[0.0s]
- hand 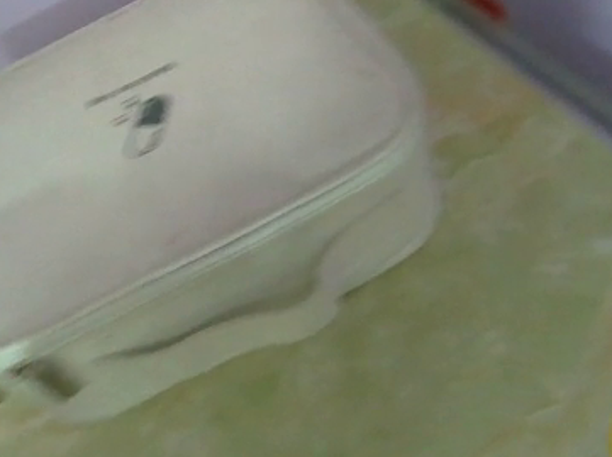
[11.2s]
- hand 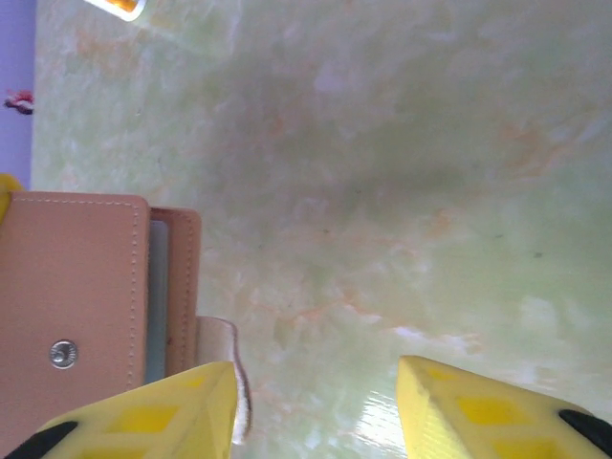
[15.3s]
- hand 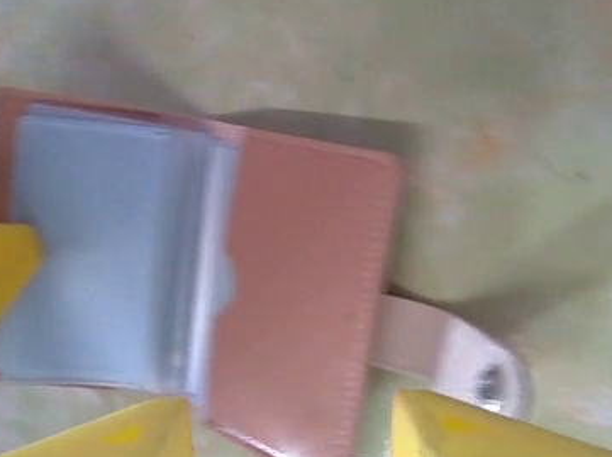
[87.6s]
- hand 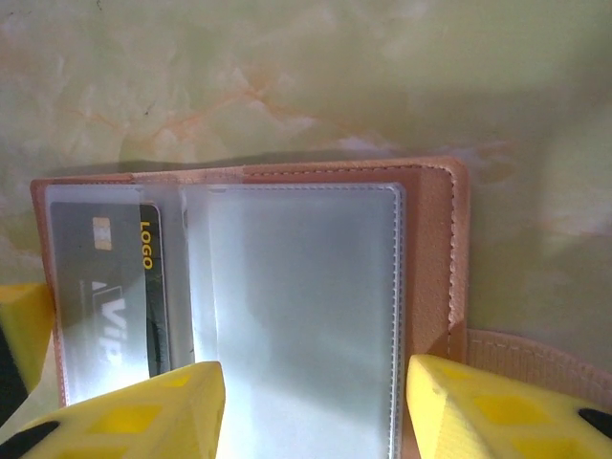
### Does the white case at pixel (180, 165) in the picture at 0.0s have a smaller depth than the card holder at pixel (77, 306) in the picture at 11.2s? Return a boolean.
false

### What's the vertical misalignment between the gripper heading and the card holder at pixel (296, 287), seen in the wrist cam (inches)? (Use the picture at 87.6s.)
up by 0.6

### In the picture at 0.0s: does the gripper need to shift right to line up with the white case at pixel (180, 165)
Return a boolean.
false

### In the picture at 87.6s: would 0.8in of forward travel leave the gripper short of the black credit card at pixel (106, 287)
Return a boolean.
true

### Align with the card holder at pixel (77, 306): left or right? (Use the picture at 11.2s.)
left

